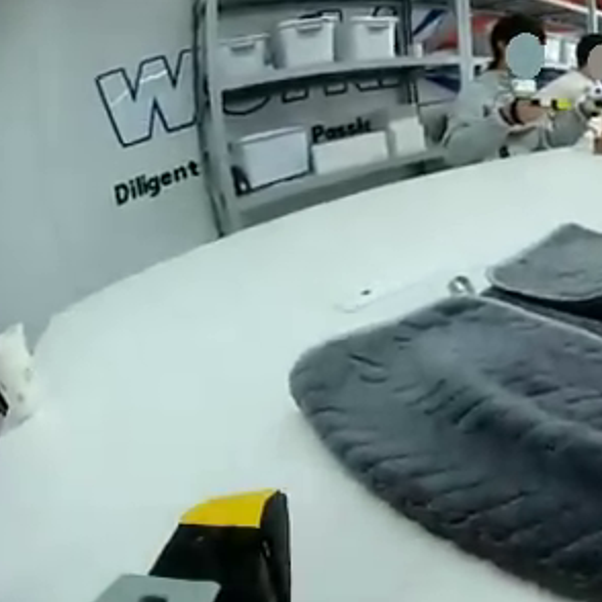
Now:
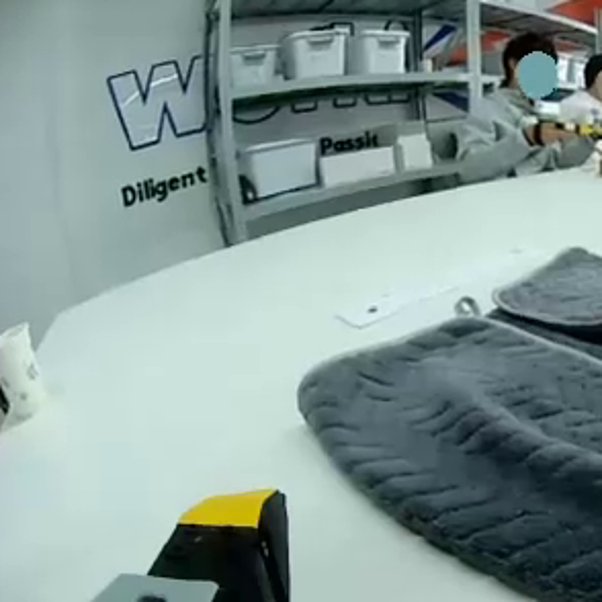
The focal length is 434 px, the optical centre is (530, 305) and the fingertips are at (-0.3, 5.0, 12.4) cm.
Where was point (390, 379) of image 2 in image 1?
[382, 360]
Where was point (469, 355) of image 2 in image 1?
[464, 333]
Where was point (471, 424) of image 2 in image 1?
[466, 403]
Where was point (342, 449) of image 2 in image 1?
[335, 434]
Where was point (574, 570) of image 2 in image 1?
[574, 552]
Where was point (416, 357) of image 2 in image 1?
[409, 336]
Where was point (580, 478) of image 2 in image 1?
[578, 456]
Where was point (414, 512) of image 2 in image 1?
[408, 496]
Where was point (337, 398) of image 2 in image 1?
[329, 382]
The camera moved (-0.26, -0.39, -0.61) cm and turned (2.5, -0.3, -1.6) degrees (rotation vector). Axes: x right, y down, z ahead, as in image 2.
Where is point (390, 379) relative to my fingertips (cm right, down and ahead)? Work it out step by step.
Match in image 1: (382, 360)
Lens distortion: small
With the camera's turn undone = (382, 360) rotated by (-2.5, 0.3, 1.6) degrees = (382, 375)
Shift in x = 382 − 390 = -8 px, too small to triangulate
Depth ≈ 26.5 cm
Right of the camera ≈ -9.0 cm
Down from the camera ≈ 4.8 cm
From the fingertips = (right, down, depth) − fingertips = (-9.0, 4.8, 26.5) − (-0.3, 5.0, 12.4) = (-8.7, -0.2, 14.1) cm
Would the fingertips close on that exact spot? no
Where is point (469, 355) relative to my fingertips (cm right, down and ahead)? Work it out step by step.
Match in image 1: (464, 333)
Lens distortion: small
With the camera's turn undone = (464, 333) rotated by (-2.5, 0.3, 1.6) degrees = (465, 350)
Shift in y = 350 − 355 = -5 px, too small to triangulate
Depth ≈ 30.2 cm
Right of the camera = (x − centre x) × depth ÷ focal length = (469 − 530) × 30.2 ÷ 434 = -4.2 cm
Down from the camera = (y − centre y) × depth ÷ focal length = (355 − 305) × 30.2 ÷ 434 = 3.5 cm
From the fingertips = (right, down, depth) − fingertips = (-4.2, 3.5, 30.2) − (-0.3, 5.0, 12.4) = (-3.9, -1.5, 17.8) cm
Would the fingertips close on that exact spot? no
